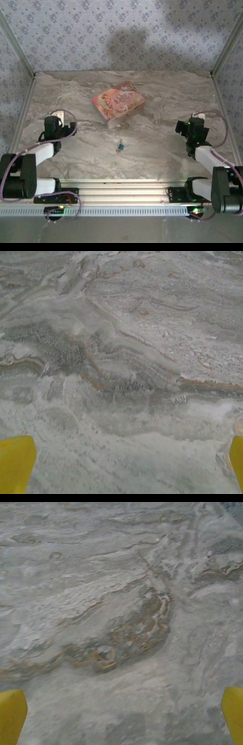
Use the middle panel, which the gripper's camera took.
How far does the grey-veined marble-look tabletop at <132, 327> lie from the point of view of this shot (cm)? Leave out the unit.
18.4
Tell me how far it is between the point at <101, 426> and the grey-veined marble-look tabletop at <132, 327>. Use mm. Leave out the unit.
93
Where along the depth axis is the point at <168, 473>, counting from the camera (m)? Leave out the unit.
0.130
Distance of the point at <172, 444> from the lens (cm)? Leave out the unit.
13.8
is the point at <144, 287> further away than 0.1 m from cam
yes
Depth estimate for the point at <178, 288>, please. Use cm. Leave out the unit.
20.5
